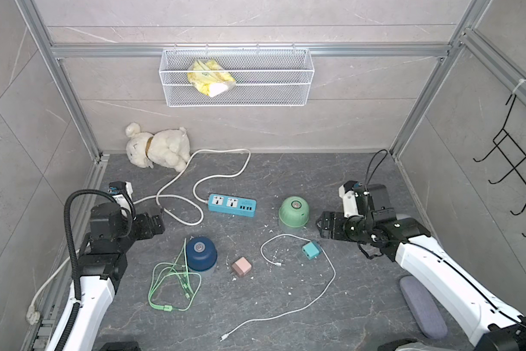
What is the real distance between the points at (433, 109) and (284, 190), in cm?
58.3
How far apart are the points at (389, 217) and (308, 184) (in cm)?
49.5
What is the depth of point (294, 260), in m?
0.952
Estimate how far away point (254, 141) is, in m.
1.237
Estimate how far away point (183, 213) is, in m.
1.048
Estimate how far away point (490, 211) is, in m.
0.843
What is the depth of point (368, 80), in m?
1.028
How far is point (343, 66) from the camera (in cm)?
99.3
